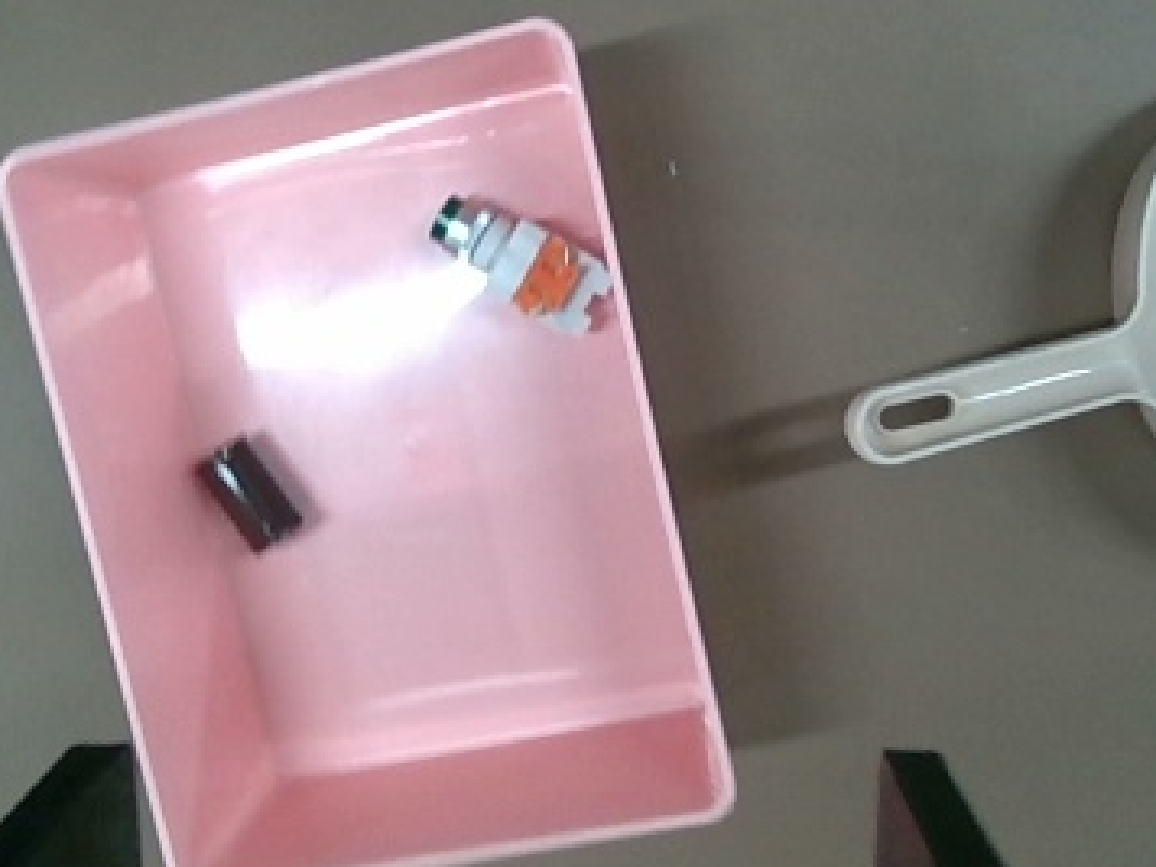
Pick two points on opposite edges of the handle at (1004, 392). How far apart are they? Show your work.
Physical span ≈ 13.0 cm
Edge pixels: (847, 437), (1132, 356)
Apparent span = sqrt((1132 - 847)^2 + (437 - 356)^2) = 296 px
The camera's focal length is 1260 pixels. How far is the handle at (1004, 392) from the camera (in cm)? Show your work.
Depth = focal length * physical span / apparent span = 1260 * 13.0 / 296 = 55.3 cm
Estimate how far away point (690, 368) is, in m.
0.587
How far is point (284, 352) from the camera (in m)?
0.605
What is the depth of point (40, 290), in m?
0.520
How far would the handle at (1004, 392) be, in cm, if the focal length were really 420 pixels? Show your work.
Depth = focal length * physical span / apparent span = 420 * 13.0 / 296 = 18.4 cm
